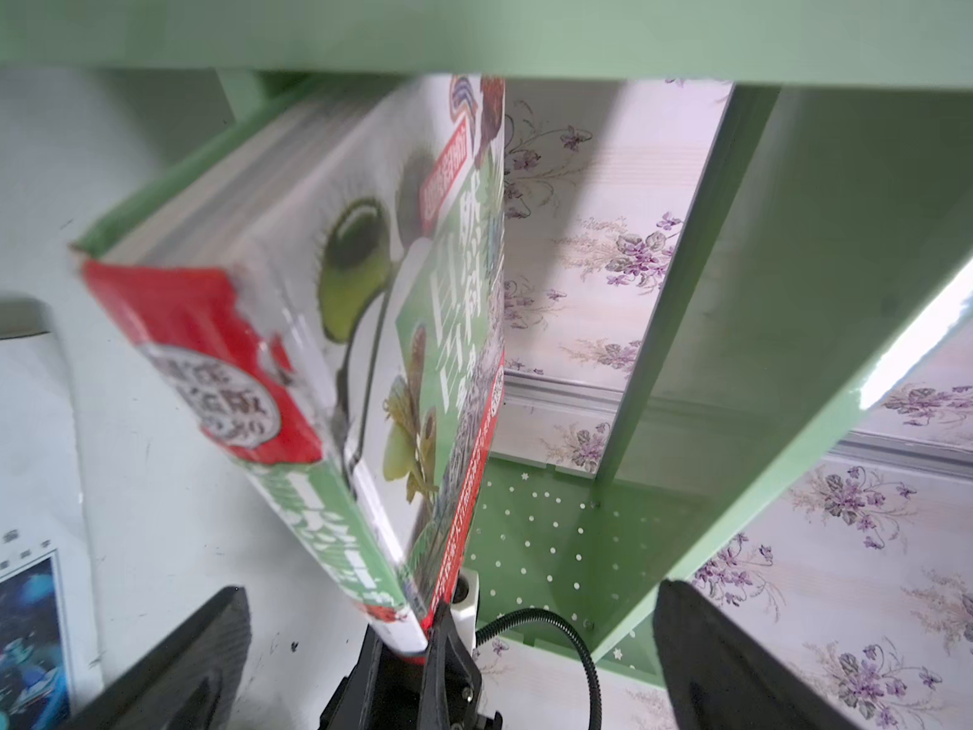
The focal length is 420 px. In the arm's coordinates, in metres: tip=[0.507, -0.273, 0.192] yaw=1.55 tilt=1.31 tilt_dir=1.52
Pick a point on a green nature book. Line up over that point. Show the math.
Green nature book: at (296, 272)
Where the gripper would land: (340, 580)
Gap right in the picture: about 0.002 m
Gap up in the picture: about 0.070 m
Picture right, in the arm's axes = (cos(yaw), sin(yaw)) = (cos(1.55), sin(1.55)) = (0.021, 1.000)
Picture up, in the arm's axes = (-sin(yaw), cos(yaw)) = (-1.000, 0.021)
Move = gap right * picture right + gap up * picture up = 0.002 * (0.021, 1.000) + 0.070 * (-1.000, 0.021) = (-0.070, 0.003) m
New position = tip + move = (0.507, -0.273) + (-0.070, 0.003) = (0.437, -0.270) m
Distance to move = sqrt((-0.070)^2 + 0.003^2) = 0.070 m
Lined up before the move (within 0.02 m)? 0.070 >= 0.02, so no
